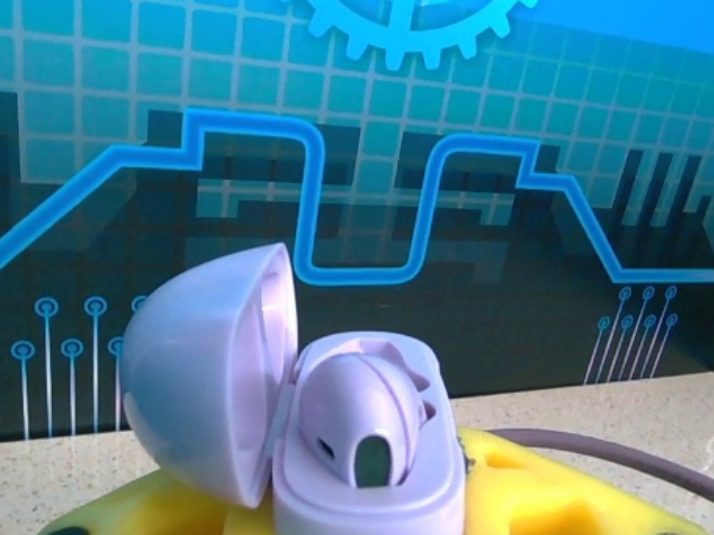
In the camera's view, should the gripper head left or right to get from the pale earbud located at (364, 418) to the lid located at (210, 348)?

left

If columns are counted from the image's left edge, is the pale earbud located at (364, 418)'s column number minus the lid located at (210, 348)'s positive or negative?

positive

